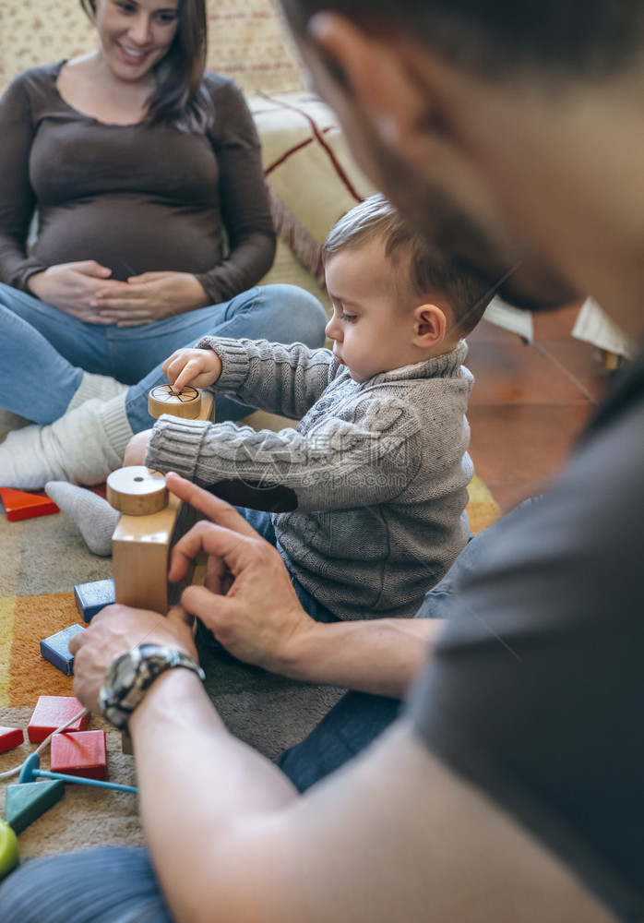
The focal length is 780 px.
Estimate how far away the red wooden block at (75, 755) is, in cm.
67.0
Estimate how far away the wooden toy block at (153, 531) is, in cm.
57.1
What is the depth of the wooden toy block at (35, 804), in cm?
62.4
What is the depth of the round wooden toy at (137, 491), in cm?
58.1
